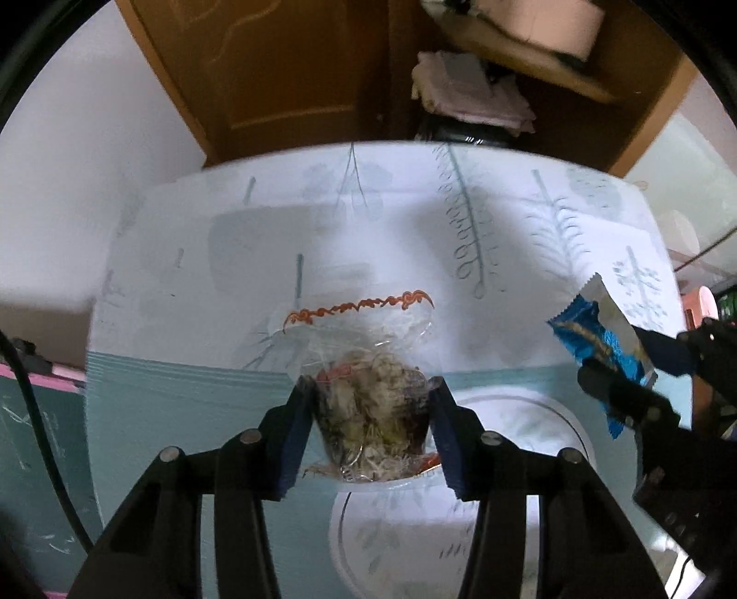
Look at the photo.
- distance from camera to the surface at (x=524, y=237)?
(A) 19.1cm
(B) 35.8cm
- A
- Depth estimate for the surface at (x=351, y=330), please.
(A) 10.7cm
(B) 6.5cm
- A
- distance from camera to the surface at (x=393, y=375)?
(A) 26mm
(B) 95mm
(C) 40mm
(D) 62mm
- B
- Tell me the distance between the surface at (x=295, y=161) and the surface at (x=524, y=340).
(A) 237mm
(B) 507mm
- A
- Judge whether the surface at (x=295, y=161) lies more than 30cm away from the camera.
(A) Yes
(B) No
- B
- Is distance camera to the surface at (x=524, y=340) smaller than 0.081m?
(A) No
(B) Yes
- A
